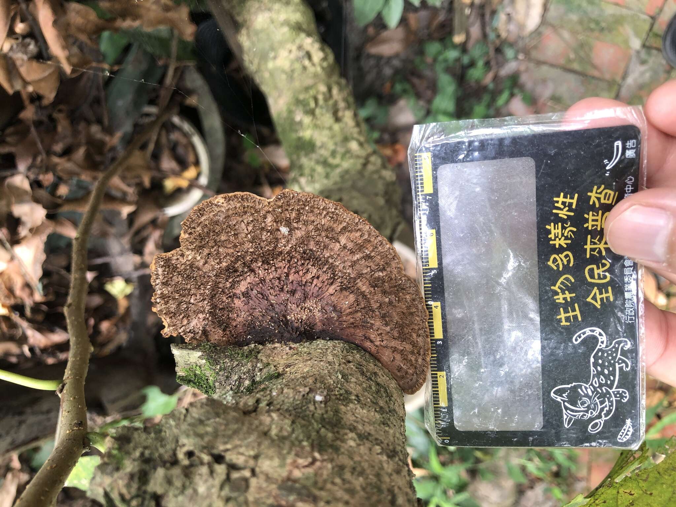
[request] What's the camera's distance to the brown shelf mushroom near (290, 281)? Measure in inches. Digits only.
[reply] 4.7
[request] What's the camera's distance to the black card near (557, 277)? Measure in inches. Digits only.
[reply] 5.7
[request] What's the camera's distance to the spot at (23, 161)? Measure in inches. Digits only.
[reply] 6.7
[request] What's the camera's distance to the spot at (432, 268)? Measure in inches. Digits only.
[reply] 5.8
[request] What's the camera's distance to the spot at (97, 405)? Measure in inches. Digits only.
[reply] 6.3
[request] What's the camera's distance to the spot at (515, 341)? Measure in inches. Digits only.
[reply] 5.8
